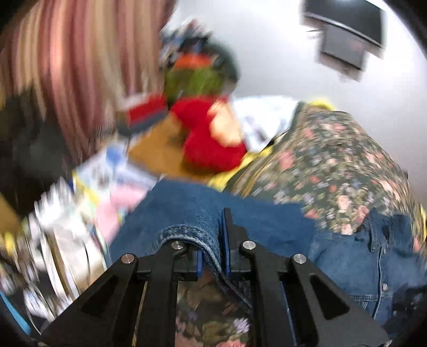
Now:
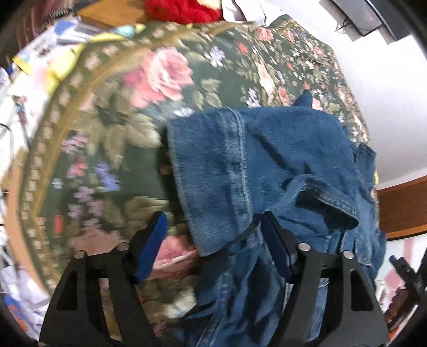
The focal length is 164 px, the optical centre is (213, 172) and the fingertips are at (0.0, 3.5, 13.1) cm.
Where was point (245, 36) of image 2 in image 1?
[270, 184]
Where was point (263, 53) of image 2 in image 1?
[287, 186]
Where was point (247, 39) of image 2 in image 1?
[272, 186]
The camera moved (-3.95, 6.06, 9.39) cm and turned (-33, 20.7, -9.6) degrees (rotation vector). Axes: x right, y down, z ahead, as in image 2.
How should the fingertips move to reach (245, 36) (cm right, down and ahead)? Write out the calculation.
Same point in image 1: (270, 184)
Lens distortion: too large to triangulate
Estimated depth ~ 16.2 cm
Right of the camera ~ 4.3 cm
Down from the camera ~ -18.3 cm
Offset = (right, down, depth) - fingertips = (4.3, -18.3, 16.2) - (0.0, 3.5, 13.1) = (4.3, -21.8, 3.1) cm
Would the fingertips close on that exact spot? no
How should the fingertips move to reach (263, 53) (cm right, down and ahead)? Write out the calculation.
Same point in image 1: (287, 186)
Lens distortion: too large to triangulate
Estimated depth ~ 20.6 cm
Right of the camera ~ 8.1 cm
Down from the camera ~ -19.4 cm
Offset = (right, down, depth) - fingertips = (8.1, -19.4, 20.6) - (0.0, 3.5, 13.1) = (8.1, -22.9, 7.5) cm
Would the fingertips close on that exact spot? no
